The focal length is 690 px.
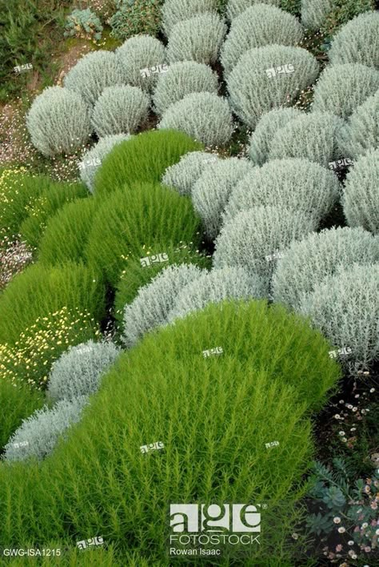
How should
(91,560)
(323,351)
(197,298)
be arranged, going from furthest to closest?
(197,298) > (323,351) > (91,560)

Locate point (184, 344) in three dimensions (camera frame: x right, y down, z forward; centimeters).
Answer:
(-3, 34, 388)

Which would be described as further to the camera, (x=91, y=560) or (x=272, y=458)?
(x=272, y=458)

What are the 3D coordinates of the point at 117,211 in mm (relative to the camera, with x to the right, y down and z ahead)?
(-680, -680, 6480)

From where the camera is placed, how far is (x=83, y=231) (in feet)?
22.8

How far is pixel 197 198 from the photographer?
6.70 metres

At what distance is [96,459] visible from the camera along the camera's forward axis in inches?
123

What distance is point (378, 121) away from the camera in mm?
6172

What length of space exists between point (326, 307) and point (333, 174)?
232 cm

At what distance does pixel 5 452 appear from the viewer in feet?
15.0

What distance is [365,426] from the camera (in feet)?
12.8

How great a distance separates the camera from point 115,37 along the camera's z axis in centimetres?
1102

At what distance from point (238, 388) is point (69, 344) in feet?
9.54

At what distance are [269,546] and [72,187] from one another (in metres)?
6.11

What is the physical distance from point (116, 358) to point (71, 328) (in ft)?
2.45

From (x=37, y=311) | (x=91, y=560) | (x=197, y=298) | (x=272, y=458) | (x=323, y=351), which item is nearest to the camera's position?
(x=91, y=560)

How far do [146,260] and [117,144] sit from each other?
2405 mm

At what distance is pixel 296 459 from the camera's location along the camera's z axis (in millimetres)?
3229

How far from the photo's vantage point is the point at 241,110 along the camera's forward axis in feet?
28.0

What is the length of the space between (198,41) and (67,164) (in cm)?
250

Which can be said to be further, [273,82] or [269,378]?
[273,82]

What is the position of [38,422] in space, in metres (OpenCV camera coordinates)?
(-1.00, 0.92, 4.59)
